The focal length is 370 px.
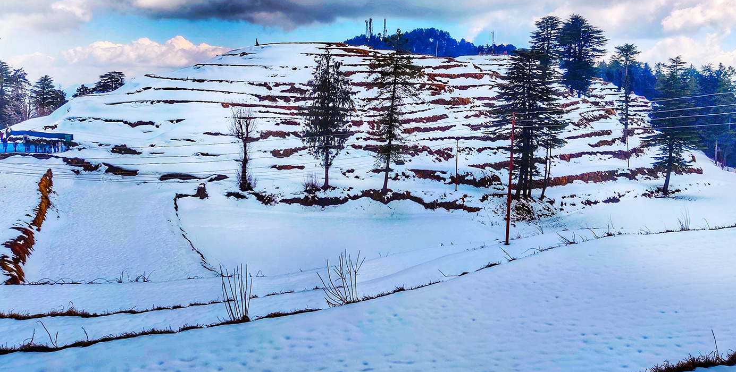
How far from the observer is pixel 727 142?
51.6m

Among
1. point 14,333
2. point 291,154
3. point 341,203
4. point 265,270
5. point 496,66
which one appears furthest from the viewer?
point 496,66

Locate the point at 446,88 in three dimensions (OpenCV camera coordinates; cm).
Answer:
(1198, -1482, 5556)

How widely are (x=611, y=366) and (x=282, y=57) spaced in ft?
234

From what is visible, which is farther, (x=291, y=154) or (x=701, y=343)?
(x=291, y=154)

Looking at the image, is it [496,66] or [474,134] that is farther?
[496,66]

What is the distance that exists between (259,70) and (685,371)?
63.8 meters

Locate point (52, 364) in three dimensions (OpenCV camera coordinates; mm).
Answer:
(-4909, 2777, 6097)

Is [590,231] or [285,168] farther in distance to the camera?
[285,168]

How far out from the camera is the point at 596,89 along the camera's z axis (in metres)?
68.6

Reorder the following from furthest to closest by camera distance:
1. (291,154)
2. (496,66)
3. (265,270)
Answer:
1. (496,66)
2. (291,154)
3. (265,270)

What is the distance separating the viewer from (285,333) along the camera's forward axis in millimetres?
7177

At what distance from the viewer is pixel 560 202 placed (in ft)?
101

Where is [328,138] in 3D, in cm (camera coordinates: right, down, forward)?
(-312, -384, 3017)

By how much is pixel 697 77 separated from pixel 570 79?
3109 centimetres

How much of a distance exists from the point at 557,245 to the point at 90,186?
99.7 feet

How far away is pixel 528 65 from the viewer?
29909 millimetres

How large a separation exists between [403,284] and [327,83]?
2208 centimetres

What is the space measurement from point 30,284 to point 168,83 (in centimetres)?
4910

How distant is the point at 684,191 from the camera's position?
117ft

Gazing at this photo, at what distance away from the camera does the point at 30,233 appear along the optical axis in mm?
17822

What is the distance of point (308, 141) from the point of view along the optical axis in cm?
3059

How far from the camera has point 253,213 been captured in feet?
86.1
